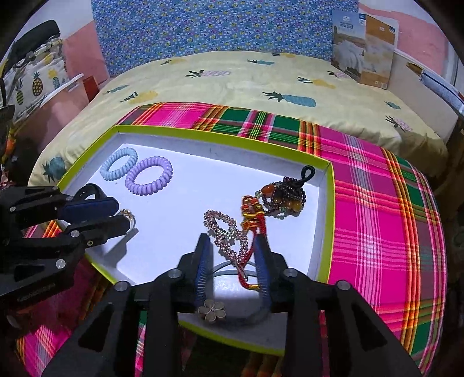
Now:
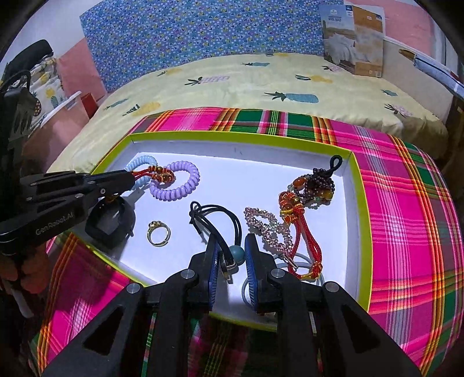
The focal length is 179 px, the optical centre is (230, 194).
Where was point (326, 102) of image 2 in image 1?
[324, 108]
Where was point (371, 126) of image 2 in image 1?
[367, 137]
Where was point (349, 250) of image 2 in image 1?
[311, 267]
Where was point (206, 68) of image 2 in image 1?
[209, 61]
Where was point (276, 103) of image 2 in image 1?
[271, 104]
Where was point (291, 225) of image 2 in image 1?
[250, 232]
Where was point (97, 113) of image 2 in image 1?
[96, 97]
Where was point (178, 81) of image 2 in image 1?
[179, 72]
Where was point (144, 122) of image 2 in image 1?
[135, 113]
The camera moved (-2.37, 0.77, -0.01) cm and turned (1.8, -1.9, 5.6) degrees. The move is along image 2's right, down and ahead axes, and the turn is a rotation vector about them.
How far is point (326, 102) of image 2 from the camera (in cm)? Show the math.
Same point in image 1: (324, 108)
Lens distortion: too large to triangulate
Depth by eye ≈ 42.6 cm
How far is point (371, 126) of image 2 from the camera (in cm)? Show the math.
Same point in image 1: (367, 137)
Lens distortion: too large to triangulate
Depth by eye ≈ 37.0 cm
